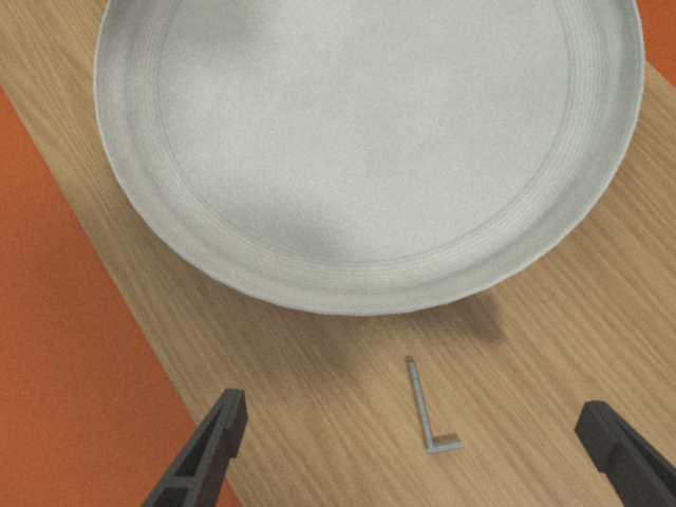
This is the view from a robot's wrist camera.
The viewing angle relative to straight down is 11 deg.
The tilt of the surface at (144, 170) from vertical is 66 deg.
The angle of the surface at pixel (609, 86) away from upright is 65 deg.
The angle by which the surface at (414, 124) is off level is 0 deg.
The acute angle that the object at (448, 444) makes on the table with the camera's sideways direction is 79 deg.
